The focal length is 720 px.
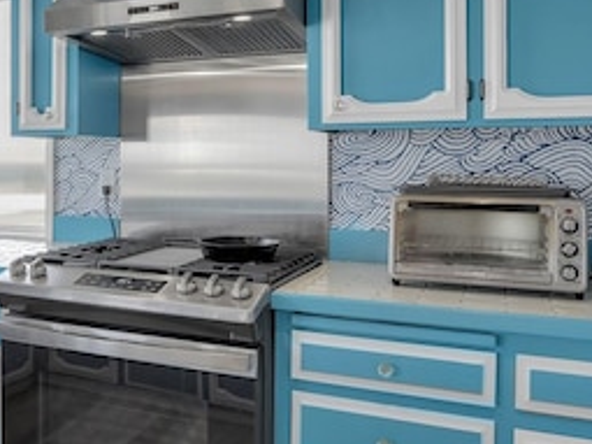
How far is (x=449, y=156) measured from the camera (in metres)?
2.49

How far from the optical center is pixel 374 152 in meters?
2.54

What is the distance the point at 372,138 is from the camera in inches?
99.9

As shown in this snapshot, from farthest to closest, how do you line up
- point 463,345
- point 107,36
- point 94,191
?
point 94,191 > point 107,36 > point 463,345

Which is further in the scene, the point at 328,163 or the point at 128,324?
the point at 328,163

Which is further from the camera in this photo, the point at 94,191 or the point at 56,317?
the point at 94,191

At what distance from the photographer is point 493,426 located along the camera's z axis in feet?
6.12

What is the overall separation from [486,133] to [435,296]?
27.8 inches

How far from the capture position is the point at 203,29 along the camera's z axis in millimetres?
2264

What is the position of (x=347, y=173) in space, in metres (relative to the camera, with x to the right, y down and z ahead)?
(0.16, -0.17, 2.57)

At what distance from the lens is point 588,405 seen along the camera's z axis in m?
1.81

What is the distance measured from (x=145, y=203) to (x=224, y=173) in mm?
347

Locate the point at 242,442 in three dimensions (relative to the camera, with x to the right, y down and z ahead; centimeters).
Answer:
(-15, 57, 195)

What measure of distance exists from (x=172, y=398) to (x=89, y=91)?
1.18 meters

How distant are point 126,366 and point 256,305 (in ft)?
1.44

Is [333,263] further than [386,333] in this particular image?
Yes

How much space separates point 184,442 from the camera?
1.99 metres

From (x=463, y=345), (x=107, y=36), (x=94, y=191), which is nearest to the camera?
(x=463, y=345)

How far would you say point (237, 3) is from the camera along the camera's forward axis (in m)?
2.02

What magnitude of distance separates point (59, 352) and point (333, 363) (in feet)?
2.54

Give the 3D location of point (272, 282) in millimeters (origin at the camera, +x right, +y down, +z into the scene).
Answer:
(-71, 159, 1983)

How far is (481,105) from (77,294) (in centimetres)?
125

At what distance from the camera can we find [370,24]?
222cm
